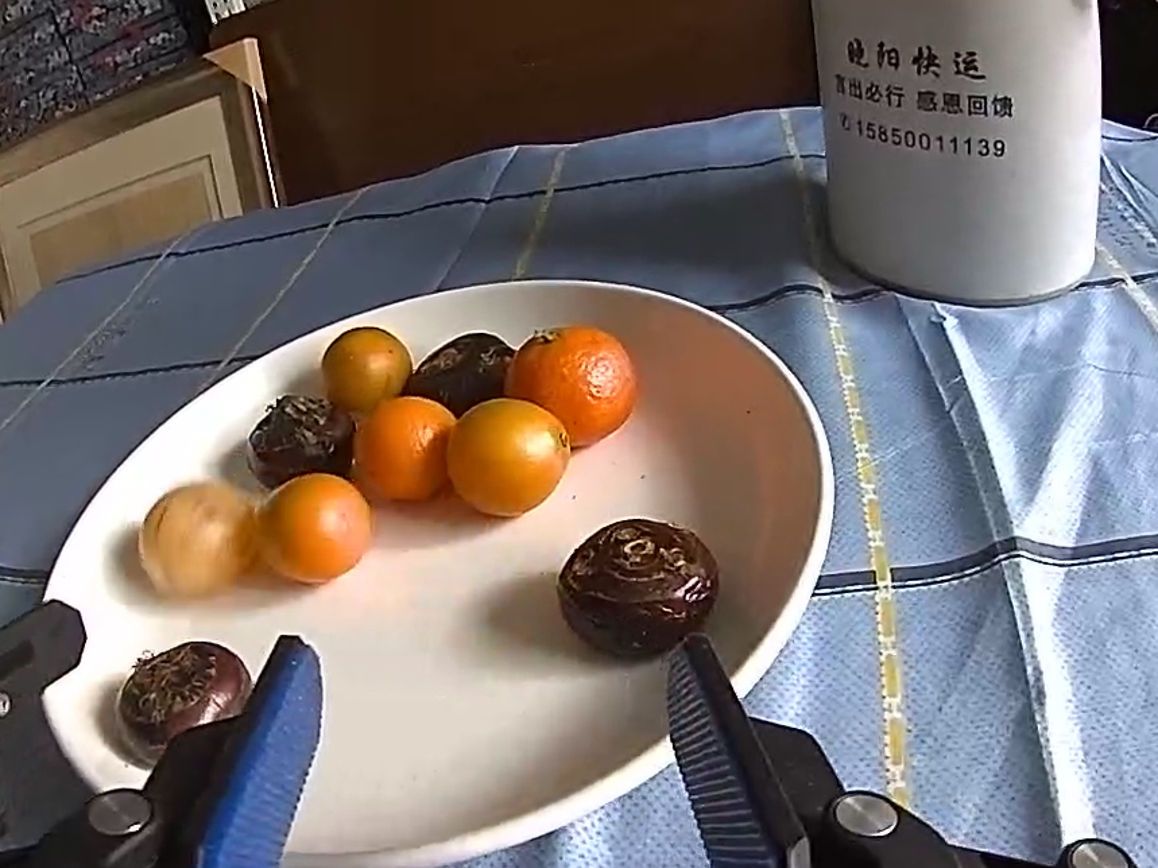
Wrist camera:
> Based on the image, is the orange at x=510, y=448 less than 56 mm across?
Yes.
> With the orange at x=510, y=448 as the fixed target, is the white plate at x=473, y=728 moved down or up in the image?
Up.
